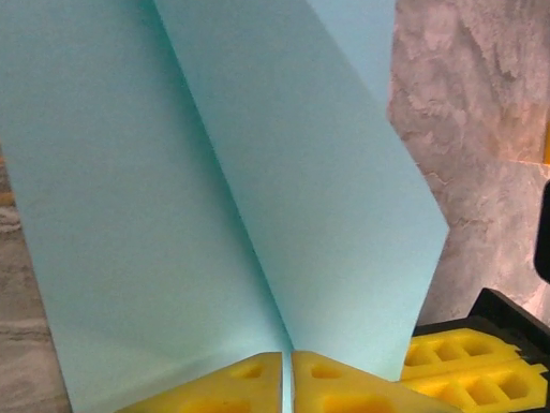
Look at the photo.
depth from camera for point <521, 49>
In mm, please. 208 millimetres
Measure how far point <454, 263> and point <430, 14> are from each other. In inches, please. 4.7 inches
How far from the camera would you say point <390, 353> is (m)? 0.127 metres
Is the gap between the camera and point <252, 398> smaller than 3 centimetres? Nope
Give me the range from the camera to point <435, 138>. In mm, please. 160 millimetres
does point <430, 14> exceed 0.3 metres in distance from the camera Nope
